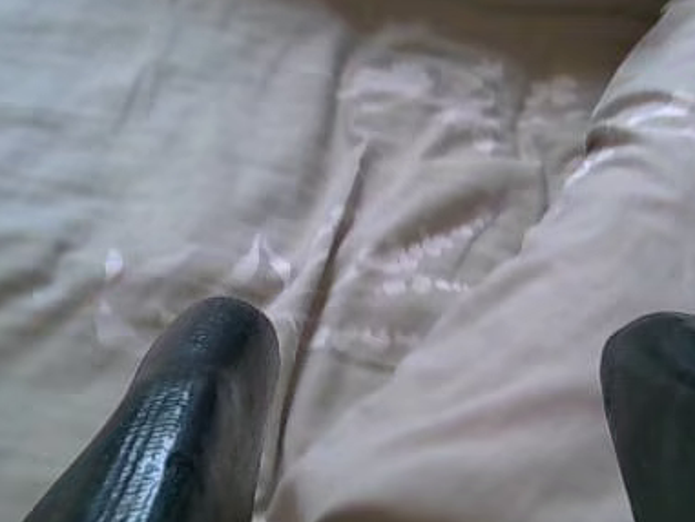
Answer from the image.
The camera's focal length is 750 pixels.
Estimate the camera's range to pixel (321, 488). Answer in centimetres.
I'd say 29.5 centimetres.
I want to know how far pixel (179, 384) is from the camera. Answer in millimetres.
About 76 millimetres.
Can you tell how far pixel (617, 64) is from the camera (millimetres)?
590 millimetres.
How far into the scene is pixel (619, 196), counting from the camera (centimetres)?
Pixel (619, 196) sits about 37.6 centimetres away.
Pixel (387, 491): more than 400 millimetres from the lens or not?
No
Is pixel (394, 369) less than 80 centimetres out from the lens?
Yes
